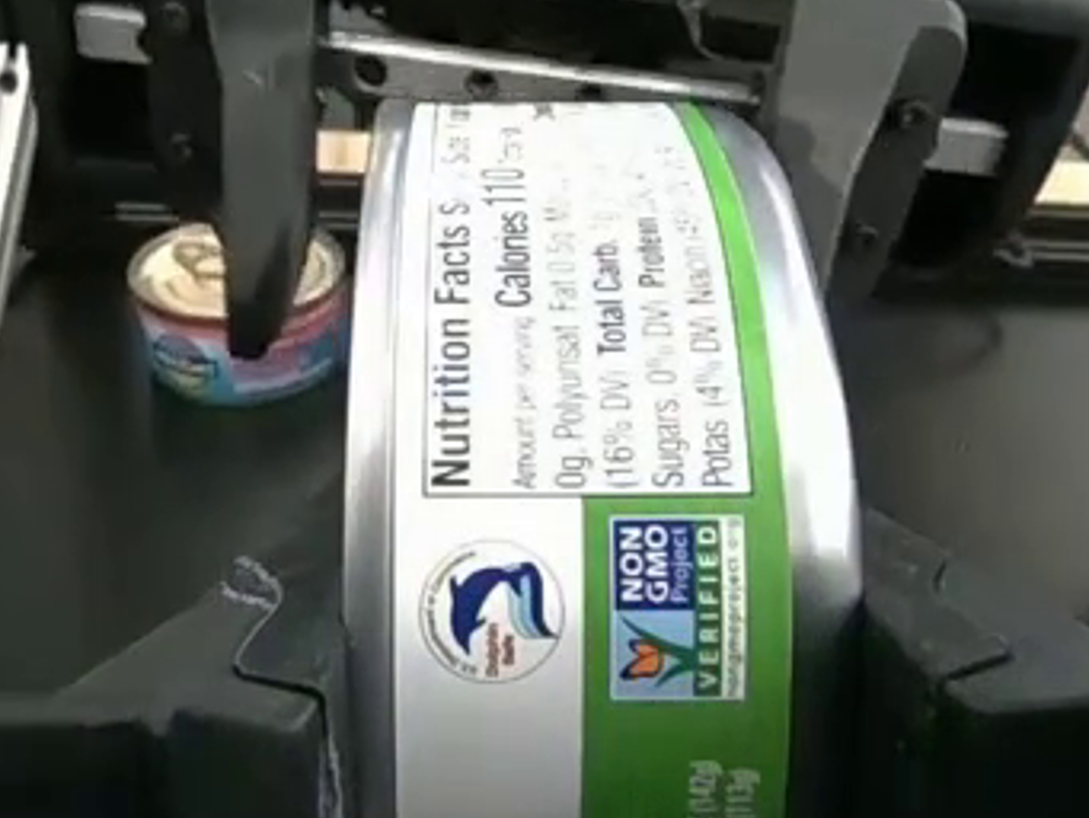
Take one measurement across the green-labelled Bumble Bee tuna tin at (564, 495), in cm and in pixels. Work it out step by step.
True size ≈ 3.2 cm
Endpoints: (346, 495), (854, 495)
Size in the image = 854 − 346 = 508 px
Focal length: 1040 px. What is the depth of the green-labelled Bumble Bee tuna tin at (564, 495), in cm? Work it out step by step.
Depth = focal length × true size ÷ size in the image = 1040 × 3.2 ÷ 508 = 6.6 cm
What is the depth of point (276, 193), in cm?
13.7
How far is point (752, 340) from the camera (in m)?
0.07
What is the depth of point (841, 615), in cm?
6.9
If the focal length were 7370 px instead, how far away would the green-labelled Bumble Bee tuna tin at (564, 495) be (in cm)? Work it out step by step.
Depth = focal length × true size ÷ size in the image = 7370 × 3.2 ÷ 508 = 46.4 cm
